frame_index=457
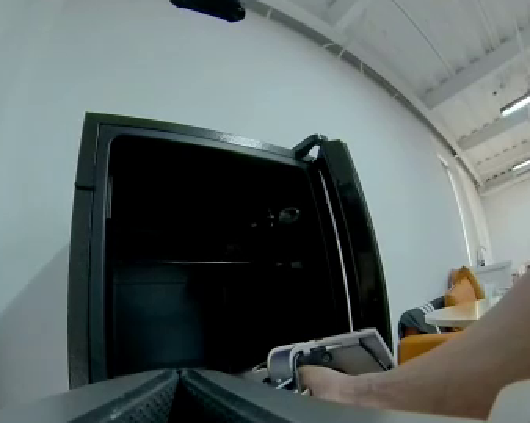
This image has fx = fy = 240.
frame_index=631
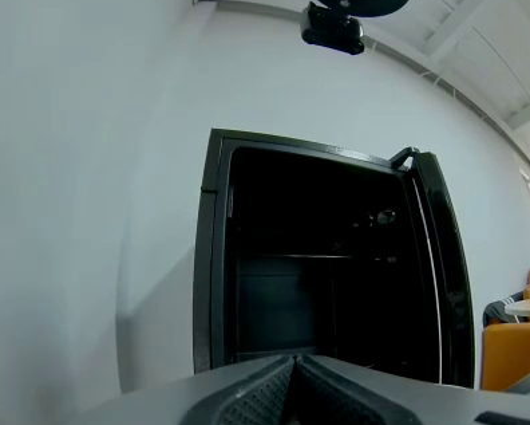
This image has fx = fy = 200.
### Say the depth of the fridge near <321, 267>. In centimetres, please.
59.8 cm

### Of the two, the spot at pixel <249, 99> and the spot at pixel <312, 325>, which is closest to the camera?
The spot at pixel <312, 325>

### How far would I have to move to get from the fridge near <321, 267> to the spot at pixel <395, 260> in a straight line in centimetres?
27.5 cm

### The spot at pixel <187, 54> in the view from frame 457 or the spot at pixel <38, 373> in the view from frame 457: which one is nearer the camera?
The spot at pixel <38, 373> in the view from frame 457

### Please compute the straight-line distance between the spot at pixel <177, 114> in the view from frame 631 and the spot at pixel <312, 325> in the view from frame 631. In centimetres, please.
88.7 cm

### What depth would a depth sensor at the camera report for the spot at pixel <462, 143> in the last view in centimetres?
108.6 cm

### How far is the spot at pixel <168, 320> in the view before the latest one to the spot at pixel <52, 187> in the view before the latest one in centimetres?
46.7 cm

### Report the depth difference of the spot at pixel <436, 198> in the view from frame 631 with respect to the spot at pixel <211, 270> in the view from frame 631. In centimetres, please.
5.3 cm

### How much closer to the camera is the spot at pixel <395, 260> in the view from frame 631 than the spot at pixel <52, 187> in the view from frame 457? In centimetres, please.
9.6 cm

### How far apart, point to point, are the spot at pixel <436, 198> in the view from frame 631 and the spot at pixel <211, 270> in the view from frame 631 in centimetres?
39.5 cm

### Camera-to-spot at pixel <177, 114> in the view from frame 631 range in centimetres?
75.7 cm

